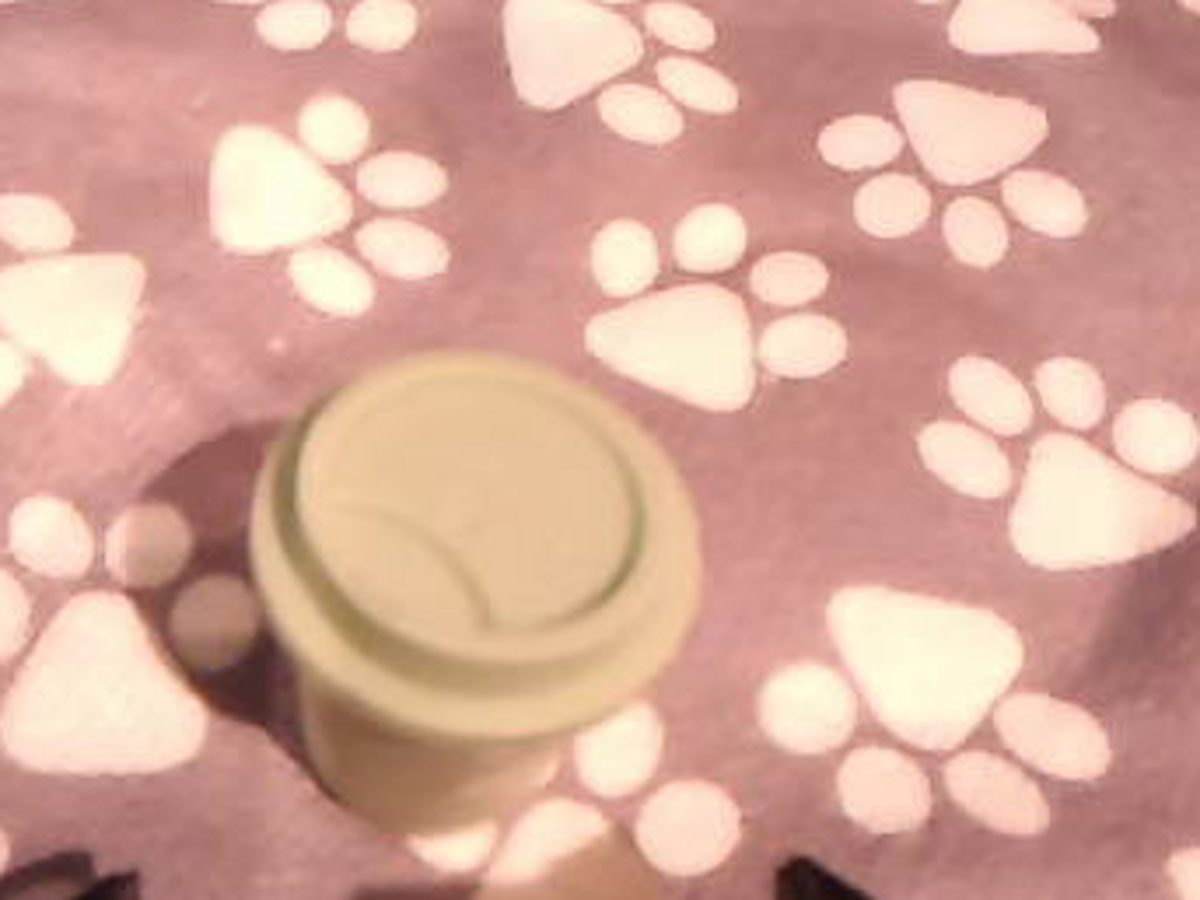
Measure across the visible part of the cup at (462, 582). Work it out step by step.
True size ≈ 3.5 cm
Endpoints: (281, 638), (692, 512)
Size in pixels = sqrt((692 - 281)^2 + (638 - 512)^2) = 430 px
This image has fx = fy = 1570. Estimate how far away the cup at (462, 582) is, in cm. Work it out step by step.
Depth = focal length * true size / size in pixels = 1570 * 3.5 / 430 = 12.8 cm
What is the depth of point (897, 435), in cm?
18.1
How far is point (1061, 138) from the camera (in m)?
0.208
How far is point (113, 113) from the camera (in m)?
0.196
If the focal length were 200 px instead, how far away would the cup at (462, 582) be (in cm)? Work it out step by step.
Depth = focal length * true size / size in pixels = 200 * 3.5 / 430 = 1.6 cm
